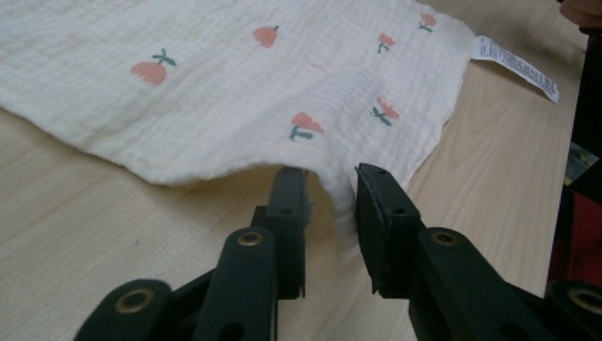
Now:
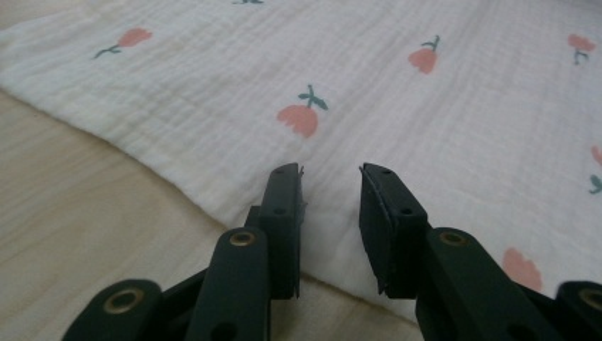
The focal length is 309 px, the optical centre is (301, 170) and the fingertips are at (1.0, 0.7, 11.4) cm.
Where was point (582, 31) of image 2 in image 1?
[390, 33]
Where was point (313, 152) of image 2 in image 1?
[161, 96]
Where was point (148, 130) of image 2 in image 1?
out of view
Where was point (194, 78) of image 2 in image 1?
[49, 34]
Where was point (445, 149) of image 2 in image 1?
[271, 107]
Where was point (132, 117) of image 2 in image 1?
out of view
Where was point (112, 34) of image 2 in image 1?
out of view
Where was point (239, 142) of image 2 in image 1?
[92, 88]
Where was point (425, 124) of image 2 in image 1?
[258, 86]
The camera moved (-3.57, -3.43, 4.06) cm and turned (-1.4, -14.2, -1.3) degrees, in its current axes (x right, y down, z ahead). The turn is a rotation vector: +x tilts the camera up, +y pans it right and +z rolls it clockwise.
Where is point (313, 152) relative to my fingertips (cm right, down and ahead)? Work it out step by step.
In image 1: (161, 96)
Lens distortion: small
With the camera's turn undone = (161, 96) rotated by (1.4, 14.2, 1.3) degrees = (247, 92)
Disparity in x = 247 - 313 = -66 px
Pixels from centre = 247 - 301 = -54 px
Depth = (focal length × move right - pixels from centre × move ahead) / disparity = (309 × (-3.57) - (-54) × 4.06) / (-66) = (-1103.13 - (-219.24)) / (-66) = -883.89 / (-66) = 13.4 cm
Right of the camera = (x - centre x) × depth / focal length = (313 - 301) × 13.4 / 309 = 0.5 cm
Down from the camera = (y - centre y) × depth / focal length = (152 - 170) × 13.4 / 309 = -0.8 cm
From the fingertips = (right, down, depth) - fingertips = (0.5, -0.8, 13.4) - (1.0, 0.7, 11.4) = (-0.5, -1.5, 2.0) cm
Would the fingertips close on that exact spot? no
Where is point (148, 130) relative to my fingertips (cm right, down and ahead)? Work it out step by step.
In image 1: out of view, so can't triangulate
Depth by eye ≈ 12.7 cm
Right of the camera = (x - centre x) × depth / focal length = (148 - 301) × 12.7 / 309 = -6.3 cm
Down from the camera = (y - centre y) × depth / focal length = (130 - 170) × 12.7 / 309 = -1.6 cm
From the fingertips = (right, down, depth) - fingertips = (-6.3, -1.6, 12.7) - (1.0, 0.7, 11.4) = (-7.3, -2.3, 1.3) cm
Would the fingertips close on that exact spot? no
